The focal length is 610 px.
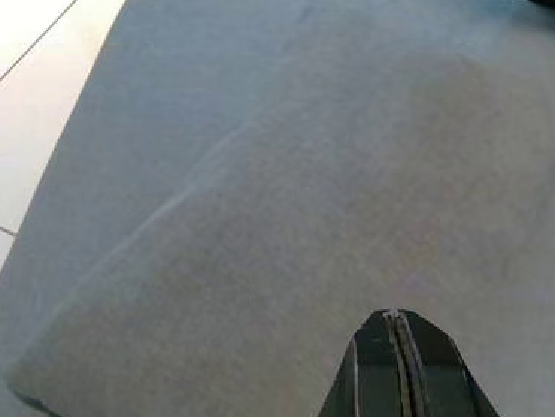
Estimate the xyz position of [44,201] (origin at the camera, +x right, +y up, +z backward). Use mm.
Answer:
(-175, 5, -481)

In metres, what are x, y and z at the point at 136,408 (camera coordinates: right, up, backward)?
(-0.080, -0.114, -0.348)

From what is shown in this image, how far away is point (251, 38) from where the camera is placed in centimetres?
54.1

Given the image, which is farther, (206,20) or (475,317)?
(206,20)

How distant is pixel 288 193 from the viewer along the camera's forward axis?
15.37 inches

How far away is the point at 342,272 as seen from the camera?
1.175ft

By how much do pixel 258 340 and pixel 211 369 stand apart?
3.1cm

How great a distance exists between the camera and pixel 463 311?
366 millimetres

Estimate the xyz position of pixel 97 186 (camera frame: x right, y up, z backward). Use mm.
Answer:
(-134, 16, -477)

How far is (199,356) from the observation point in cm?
34.4

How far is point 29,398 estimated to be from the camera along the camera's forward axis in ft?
1.304

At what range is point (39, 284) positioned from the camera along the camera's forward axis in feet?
1.418

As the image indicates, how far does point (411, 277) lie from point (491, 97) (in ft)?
0.508

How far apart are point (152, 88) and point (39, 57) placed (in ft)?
2.049

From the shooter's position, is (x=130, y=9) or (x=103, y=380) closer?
(x=103, y=380)

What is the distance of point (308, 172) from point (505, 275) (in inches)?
5.72

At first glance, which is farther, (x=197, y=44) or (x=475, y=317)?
(x=197, y=44)

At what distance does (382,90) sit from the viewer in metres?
0.433

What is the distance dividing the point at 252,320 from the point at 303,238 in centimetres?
5.9

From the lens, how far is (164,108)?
20.06 inches

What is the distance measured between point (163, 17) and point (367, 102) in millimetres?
250
